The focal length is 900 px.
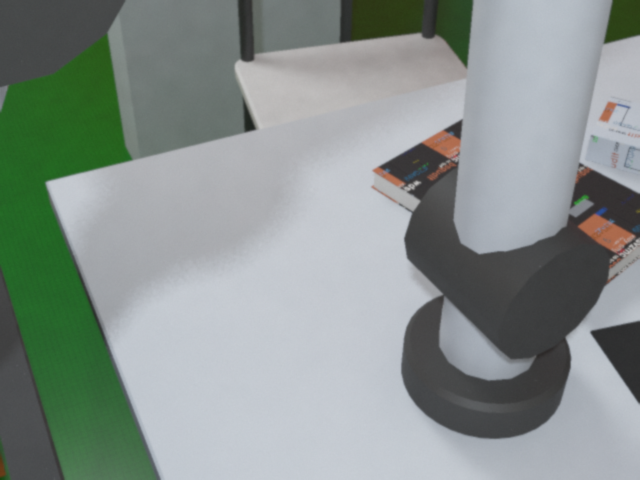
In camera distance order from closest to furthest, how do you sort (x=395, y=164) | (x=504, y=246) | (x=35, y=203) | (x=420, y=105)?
(x=504, y=246)
(x=395, y=164)
(x=420, y=105)
(x=35, y=203)

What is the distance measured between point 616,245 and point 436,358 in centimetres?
20.9

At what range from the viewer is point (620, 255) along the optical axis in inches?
27.78

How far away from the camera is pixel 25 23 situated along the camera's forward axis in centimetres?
24.6

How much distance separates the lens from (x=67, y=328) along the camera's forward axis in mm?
1846

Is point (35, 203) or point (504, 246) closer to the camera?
point (504, 246)

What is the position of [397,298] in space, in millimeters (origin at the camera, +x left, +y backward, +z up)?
(-60, -694, -45)

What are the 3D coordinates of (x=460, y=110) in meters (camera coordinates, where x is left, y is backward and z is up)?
(-0.141, -0.899, 0.130)

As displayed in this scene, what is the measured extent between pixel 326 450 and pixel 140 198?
1.017 ft

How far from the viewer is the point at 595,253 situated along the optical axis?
0.522 meters

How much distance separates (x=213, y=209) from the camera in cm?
77.5

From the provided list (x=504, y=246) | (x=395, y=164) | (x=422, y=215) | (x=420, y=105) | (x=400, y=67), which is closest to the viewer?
(x=504, y=246)

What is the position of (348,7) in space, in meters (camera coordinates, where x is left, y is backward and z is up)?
(-0.079, -2.494, 0.646)

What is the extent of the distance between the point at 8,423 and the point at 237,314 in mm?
272

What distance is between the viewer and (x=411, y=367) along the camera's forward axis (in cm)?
60.0

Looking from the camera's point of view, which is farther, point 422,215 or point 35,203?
point 35,203

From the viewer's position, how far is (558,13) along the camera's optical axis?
1.356 ft

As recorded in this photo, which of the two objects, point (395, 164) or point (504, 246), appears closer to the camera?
point (504, 246)

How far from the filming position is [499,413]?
572mm

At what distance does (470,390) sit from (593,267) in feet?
0.376

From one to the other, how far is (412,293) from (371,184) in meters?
0.142

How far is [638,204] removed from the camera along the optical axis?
755 mm

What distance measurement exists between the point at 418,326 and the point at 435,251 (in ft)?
0.297
